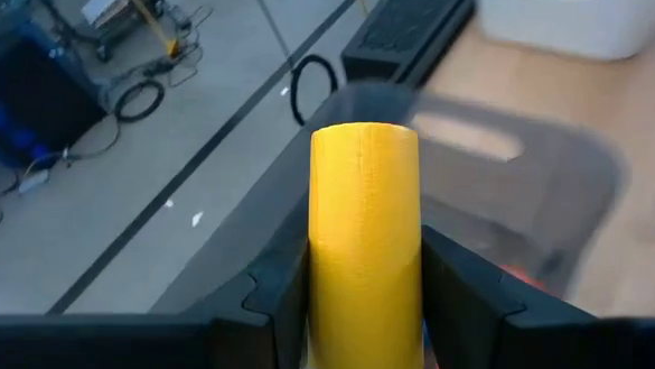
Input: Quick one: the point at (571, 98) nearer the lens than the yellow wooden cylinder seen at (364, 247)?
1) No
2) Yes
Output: 1) No
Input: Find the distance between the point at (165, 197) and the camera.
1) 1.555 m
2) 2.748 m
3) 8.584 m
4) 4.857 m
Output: 1) 1.555 m
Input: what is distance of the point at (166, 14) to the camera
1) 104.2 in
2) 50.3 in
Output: 1) 104.2 in
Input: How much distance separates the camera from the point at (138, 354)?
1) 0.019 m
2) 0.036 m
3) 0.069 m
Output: 2) 0.036 m
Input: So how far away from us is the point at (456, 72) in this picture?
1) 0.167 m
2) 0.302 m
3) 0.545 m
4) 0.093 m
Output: 2) 0.302 m
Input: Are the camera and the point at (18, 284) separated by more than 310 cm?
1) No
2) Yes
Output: 1) No
